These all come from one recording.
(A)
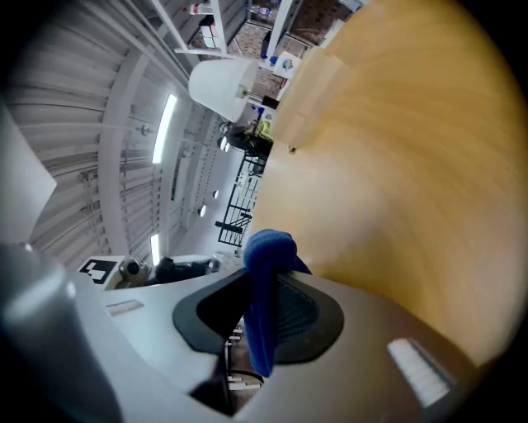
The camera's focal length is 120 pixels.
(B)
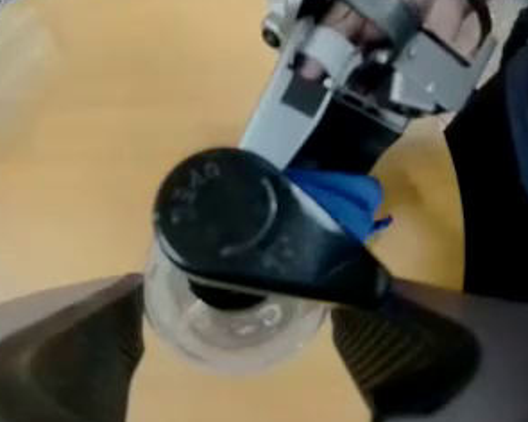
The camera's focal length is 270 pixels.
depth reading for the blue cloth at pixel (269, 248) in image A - 3.7 in
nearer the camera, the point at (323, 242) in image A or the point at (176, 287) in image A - The point at (176, 287) in image A
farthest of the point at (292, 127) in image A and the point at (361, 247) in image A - The point at (292, 127) in image A
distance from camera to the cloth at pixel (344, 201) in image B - 6.8 in
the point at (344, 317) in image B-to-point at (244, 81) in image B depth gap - 7.7 in
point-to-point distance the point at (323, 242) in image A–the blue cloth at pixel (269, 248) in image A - 3.2 in
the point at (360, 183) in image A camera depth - 4.2 in
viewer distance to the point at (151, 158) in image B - 9.5 in
